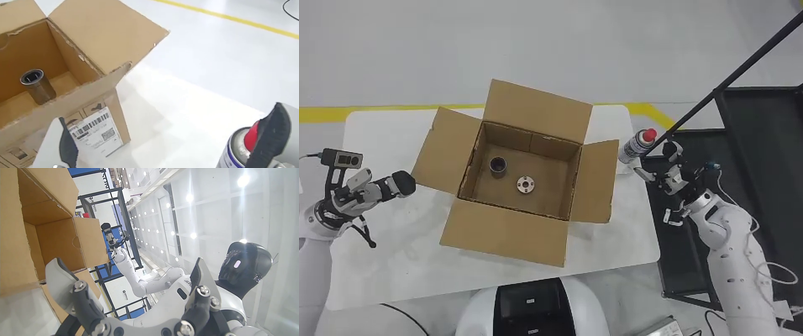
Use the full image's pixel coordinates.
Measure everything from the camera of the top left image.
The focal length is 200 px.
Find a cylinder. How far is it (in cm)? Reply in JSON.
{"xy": [37, 86], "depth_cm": 43.8}
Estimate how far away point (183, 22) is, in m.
2.155
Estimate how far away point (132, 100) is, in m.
0.502
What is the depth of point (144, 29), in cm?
32.4
